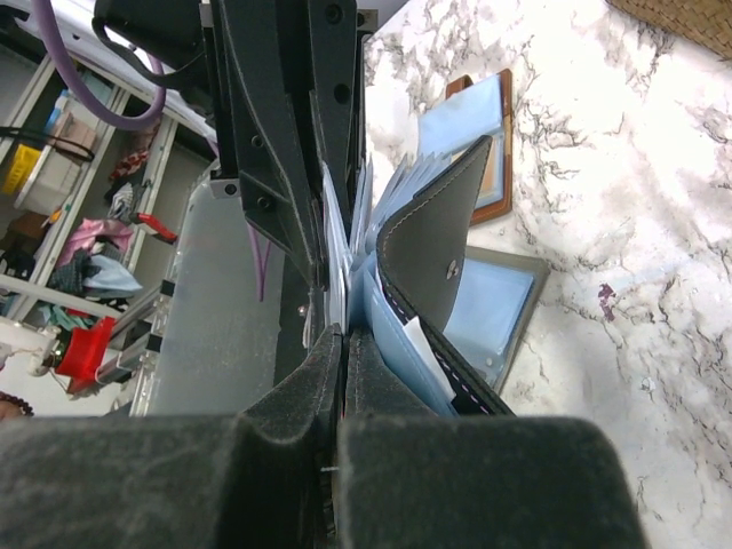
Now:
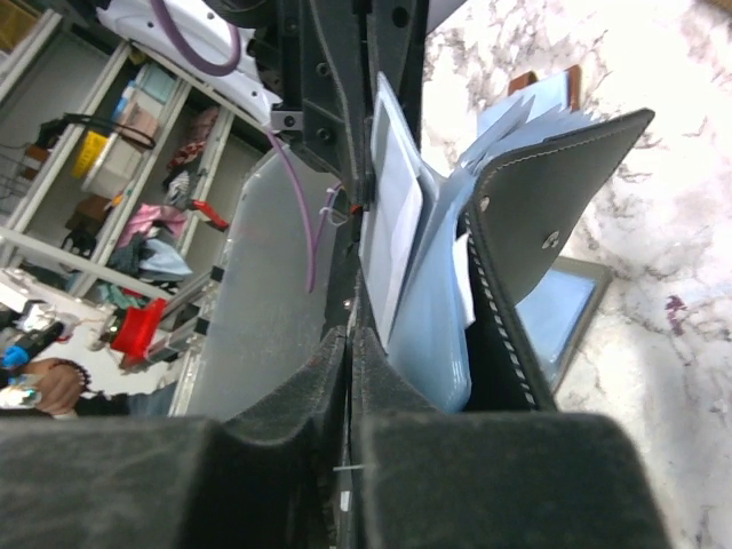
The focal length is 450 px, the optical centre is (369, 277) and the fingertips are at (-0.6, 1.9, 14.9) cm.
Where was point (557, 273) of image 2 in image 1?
[500, 269]
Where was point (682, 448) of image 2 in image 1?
[618, 426]
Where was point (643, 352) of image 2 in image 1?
[580, 339]
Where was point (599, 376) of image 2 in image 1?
[543, 365]
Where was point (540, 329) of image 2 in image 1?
[485, 325]
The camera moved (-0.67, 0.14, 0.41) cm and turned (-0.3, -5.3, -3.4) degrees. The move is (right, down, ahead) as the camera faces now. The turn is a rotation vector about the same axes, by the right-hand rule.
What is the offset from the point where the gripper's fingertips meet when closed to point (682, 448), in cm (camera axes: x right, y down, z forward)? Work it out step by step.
Same point in image 1: (618, 426)
Lens distortion: small, but the point shifts too little to triangulate reliably
Estimated depth ≈ 23.0 cm
Right of the camera ≈ 16.2 cm
Down from the camera ≈ 8.9 cm
Offset = (right, down, depth) - fingertips = (16.2, 8.9, 23.0) - (-0.6, 1.9, 14.9) = (16.8, 7.0, 8.1) cm
If I closed now, would that point be between the fingertips? no
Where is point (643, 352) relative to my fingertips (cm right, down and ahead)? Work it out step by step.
Same point in image 1: (580, 339)
Lens distortion: small, but the point shifts too little to triangulate reliably
Estimated depth ≈ 26.3 cm
Right of the camera ≈ 16.2 cm
Down from the camera ≈ 4.4 cm
Offset = (right, down, depth) - fingertips = (16.2, 4.4, 26.3) - (-0.6, 1.9, 14.9) = (16.8, 2.5, 11.4) cm
If I closed now, would that point be between the fingertips? no
